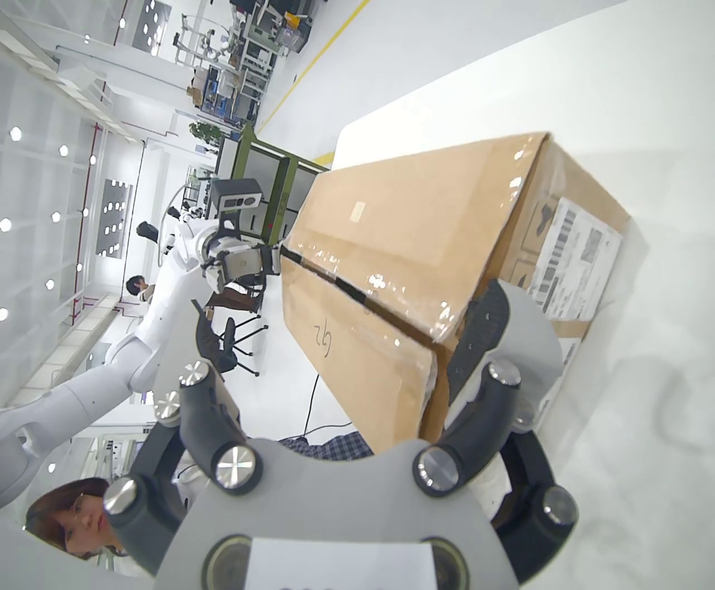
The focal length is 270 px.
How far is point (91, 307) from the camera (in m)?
5.053
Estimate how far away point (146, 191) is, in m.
4.976
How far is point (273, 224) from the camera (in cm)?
189.5
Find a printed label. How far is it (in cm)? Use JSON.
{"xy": [579, 251], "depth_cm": 17.4}
